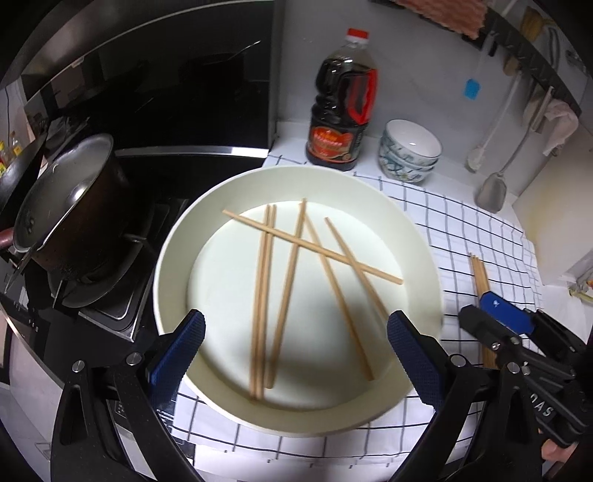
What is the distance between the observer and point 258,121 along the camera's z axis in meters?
0.352

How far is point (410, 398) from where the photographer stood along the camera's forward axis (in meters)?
0.205

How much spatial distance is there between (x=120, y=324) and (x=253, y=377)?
0.618 ft

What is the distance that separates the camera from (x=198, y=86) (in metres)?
0.289

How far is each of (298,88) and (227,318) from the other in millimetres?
412

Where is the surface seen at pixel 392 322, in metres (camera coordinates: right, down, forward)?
(0.048, 0.037, 0.104)

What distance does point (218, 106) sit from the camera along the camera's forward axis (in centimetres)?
32.6

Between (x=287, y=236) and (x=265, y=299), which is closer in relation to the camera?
(x=265, y=299)

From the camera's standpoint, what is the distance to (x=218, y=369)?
0.634 ft

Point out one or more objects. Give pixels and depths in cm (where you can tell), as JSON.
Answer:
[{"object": "wide white plate", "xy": [167, 267], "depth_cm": 19.6}, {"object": "dark pot", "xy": [66, 208]}]

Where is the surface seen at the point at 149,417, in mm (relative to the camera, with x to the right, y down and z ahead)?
(-40, 46, 38)

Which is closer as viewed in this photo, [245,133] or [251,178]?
[251,178]

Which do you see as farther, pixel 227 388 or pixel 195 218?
pixel 195 218

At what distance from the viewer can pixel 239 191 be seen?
0.267 meters

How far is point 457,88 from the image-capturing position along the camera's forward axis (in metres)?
0.277

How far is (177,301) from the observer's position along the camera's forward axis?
0.684 ft

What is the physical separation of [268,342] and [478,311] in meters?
0.189

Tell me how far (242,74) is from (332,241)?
29.7cm
